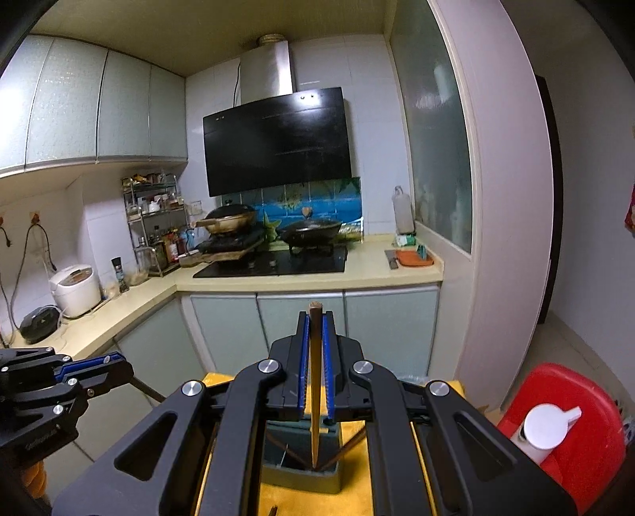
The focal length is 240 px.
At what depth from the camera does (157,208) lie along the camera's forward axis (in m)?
1.219

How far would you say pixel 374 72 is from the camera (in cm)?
111.6

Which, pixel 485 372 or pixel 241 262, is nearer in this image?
pixel 485 372

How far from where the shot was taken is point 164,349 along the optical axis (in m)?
0.935

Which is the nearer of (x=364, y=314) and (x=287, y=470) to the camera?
(x=287, y=470)

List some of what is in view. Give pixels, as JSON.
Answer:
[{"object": "dark green utensil holder", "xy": [301, 472]}]

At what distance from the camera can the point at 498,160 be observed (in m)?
0.471

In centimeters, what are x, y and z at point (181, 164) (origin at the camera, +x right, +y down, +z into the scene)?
(-93.0, -66.8, 142.1)

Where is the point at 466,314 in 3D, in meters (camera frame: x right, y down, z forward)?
(0.461, 0.165, 0.633)

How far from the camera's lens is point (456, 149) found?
1.991ft

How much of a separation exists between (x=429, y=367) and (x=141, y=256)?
1.686 metres

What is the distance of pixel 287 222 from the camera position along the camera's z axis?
1475 mm

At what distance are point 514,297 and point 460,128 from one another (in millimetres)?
536

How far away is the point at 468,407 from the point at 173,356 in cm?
126.8

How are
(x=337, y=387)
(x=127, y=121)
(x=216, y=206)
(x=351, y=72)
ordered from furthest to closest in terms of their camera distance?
(x=216, y=206) → (x=351, y=72) → (x=127, y=121) → (x=337, y=387)

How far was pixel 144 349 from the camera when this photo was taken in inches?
31.60

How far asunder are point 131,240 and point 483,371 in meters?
1.837

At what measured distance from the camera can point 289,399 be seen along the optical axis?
67 mm
